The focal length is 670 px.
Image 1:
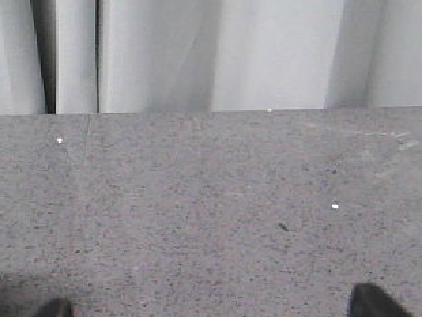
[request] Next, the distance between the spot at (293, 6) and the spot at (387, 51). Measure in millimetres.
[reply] 126
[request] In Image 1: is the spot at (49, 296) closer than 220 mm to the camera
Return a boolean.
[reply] False
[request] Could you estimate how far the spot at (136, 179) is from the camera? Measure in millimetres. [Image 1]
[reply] 584
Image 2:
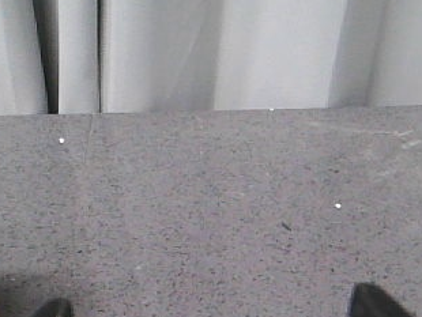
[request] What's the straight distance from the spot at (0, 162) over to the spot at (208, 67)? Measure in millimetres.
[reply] 236
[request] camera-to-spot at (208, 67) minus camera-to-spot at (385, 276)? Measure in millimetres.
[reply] 215
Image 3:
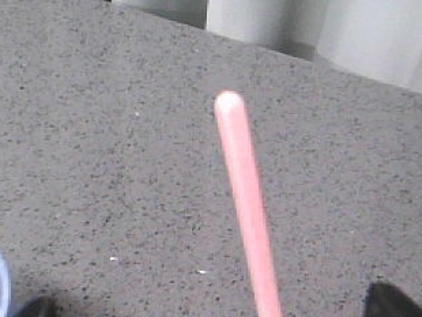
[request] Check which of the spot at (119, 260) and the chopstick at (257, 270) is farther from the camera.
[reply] spot at (119, 260)
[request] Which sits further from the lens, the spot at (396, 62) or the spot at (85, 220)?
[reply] spot at (396, 62)
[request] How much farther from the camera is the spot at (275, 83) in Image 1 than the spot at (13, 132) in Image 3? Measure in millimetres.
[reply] 255
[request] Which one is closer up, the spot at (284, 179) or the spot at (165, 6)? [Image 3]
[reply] spot at (284, 179)
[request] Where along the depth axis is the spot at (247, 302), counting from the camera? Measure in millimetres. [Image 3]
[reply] 376
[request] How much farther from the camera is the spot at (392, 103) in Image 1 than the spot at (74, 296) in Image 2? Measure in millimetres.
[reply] 274
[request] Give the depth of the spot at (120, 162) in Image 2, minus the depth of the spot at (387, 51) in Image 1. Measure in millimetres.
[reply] -105
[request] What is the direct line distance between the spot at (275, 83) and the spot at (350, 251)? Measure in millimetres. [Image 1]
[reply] 243
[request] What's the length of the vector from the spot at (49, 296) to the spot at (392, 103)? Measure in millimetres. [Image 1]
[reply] 443
